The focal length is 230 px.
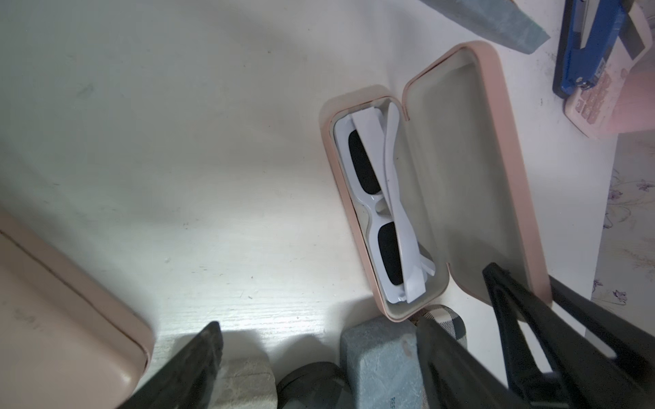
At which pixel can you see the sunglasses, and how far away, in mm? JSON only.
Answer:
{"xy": [375, 202], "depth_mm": 192}

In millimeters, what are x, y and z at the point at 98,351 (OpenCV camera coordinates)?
(-111, 69, 112)

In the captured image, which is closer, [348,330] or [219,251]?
[219,251]

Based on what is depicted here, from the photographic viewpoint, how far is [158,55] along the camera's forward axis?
0.426ft

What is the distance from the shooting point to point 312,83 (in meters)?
0.17

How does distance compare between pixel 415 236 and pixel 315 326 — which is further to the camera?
pixel 415 236

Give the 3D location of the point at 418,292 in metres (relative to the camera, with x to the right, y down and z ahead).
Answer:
(0.088, 0.079, 0.212)

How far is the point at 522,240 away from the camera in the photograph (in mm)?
133

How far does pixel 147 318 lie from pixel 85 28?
152 millimetres

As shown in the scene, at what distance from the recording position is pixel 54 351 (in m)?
0.10

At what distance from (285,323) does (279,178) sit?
0.339ft

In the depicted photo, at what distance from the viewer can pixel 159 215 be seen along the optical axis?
13.8 cm

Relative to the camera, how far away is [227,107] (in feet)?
0.48

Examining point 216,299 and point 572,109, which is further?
point 572,109

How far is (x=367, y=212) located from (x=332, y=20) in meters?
0.14

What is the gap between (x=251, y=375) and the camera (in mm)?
147

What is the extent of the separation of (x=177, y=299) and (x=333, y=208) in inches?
4.71

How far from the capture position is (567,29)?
0.31 metres
